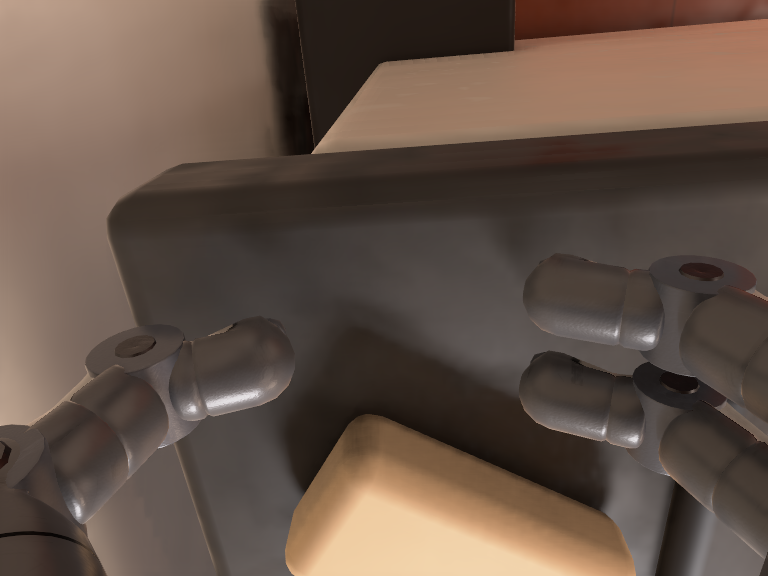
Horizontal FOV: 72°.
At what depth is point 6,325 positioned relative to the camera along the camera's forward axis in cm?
20.5

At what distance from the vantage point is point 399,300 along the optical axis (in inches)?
5.25

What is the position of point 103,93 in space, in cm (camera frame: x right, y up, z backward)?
(-14.7, 10.2, -27.8)

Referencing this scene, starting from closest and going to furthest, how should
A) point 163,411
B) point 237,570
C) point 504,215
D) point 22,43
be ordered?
point 163,411 → point 504,215 → point 237,570 → point 22,43

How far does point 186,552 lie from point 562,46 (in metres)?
0.60

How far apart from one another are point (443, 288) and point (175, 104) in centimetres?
30.7

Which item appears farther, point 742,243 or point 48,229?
point 48,229

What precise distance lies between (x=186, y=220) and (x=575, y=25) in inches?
37.07

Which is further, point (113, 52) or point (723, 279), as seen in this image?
point (113, 52)

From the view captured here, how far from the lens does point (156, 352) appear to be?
0.10m

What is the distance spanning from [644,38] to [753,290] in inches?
25.21

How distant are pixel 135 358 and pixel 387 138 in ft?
0.36

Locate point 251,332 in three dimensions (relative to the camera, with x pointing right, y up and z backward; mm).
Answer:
(-27, -9, -107)

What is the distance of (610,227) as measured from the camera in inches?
4.85

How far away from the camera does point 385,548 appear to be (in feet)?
0.44

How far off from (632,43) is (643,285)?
0.55 m

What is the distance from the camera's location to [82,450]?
3.30 inches

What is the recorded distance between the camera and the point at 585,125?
0.17 metres

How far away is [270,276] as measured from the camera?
132 millimetres

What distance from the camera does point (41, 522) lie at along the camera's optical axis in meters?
0.07

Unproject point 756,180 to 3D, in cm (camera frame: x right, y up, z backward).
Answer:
(8.3, 2.4, -11.8)

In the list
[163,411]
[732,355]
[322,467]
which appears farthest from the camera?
[322,467]

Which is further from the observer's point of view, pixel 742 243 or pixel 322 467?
pixel 322 467
